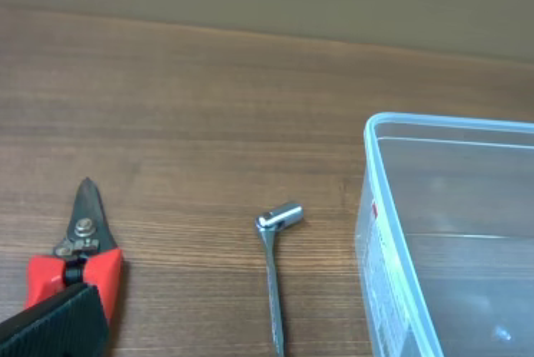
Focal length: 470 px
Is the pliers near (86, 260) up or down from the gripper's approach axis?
down
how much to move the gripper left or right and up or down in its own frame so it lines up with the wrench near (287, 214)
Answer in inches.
1.1 left and 4.6 down
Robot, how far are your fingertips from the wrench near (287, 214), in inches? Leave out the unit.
9.2
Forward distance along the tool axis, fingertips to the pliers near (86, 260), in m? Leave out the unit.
0.144
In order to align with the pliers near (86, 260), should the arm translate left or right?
left
